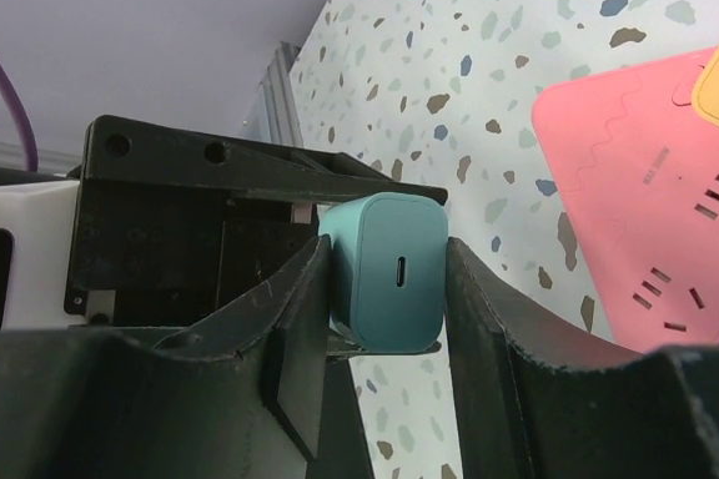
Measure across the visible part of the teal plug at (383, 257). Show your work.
Real span ≈ 4.2 cm
Edge pixels: (383, 193), (383, 352)
Span in the image = 352 - 193 = 159 px
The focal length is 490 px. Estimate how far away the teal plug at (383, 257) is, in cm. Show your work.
Depth = focal length × real span / span in the image = 490 × 4.2 / 159 = 12.9 cm
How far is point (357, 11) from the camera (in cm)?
51.4
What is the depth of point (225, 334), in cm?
7.6
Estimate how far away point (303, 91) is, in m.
0.60
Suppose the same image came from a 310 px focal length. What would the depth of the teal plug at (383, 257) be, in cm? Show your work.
Depth = focal length × real span / span in the image = 310 × 4.2 / 159 = 8.2 cm
